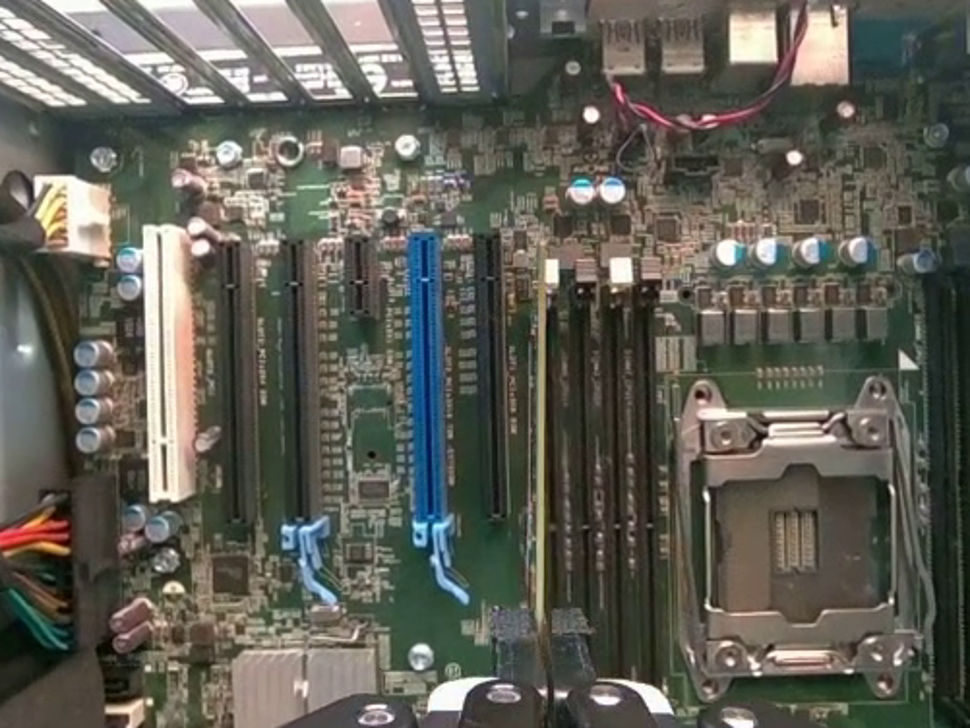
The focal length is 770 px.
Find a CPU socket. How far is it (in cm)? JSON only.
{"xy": [796, 541], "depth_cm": 24.3}
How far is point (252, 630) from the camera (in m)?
0.25
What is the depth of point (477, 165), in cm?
24.8
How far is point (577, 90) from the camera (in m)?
0.25
